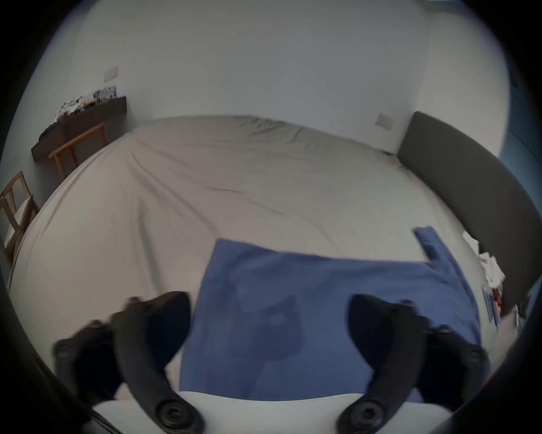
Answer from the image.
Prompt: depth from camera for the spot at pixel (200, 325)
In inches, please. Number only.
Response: 5.0

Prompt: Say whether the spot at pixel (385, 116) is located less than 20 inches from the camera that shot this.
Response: No.

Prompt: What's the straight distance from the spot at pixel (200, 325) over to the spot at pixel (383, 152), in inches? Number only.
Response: 50.4

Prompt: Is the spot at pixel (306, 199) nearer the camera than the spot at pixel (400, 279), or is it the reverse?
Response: spot at pixel (400, 279)

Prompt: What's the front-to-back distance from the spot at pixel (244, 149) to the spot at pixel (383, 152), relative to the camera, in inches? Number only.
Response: 17.8

